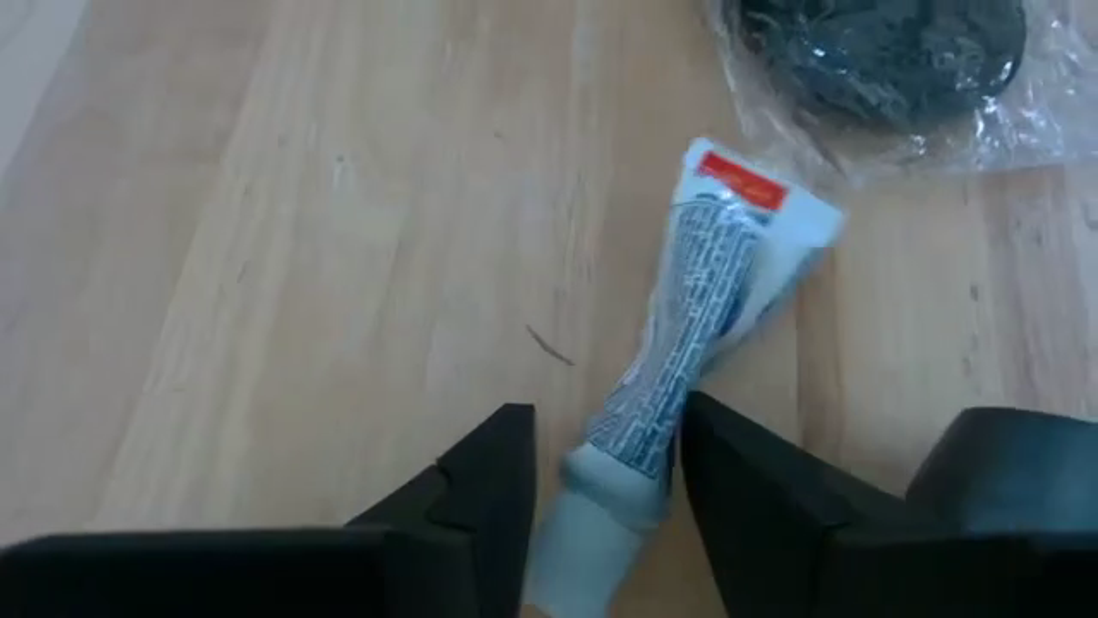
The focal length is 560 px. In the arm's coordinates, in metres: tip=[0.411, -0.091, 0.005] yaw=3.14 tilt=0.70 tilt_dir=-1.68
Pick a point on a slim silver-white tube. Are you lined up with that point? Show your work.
Slim silver-white tube: pixel (697, 344)
Spot straight below the gripper: (605, 413)
Error right in the picture ≈ 0.016 m
Error up in the picture ≈ 0.010 m
Picture right, in the arm's axes = (cos(yaw), sin(yaw)) = (cos(3.14), sin(3.14)) = (-1.000, 0.002)
Picture up, in the arm's axes = (-sin(yaw), cos(yaw)) = (-0.002, -1.000)
Move = error right × picture right + error up × picture up = 0.016 × (-1.000, 0.002) + 0.010 × (-0.002, -1.000) = (-0.016, -0.010) m
Target = tip + move = (0.411, -0.091) + (-0.016, -0.010) = (0.395, -0.101) m
Length of the move = √((-0.016)² + (-0.010)²) = 0.019 m
Lined up (within 0.02 m)? 0.019 < 0.02, so yes
